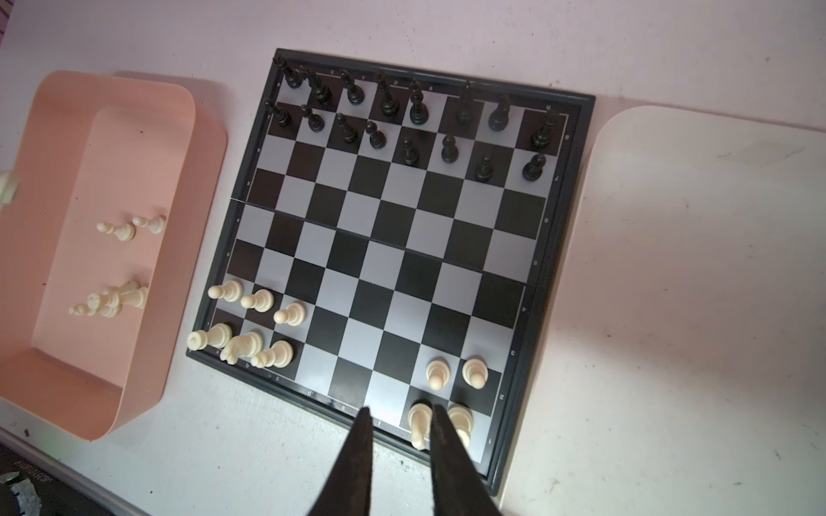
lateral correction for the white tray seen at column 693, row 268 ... right
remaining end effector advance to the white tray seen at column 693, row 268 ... 9.9 cm
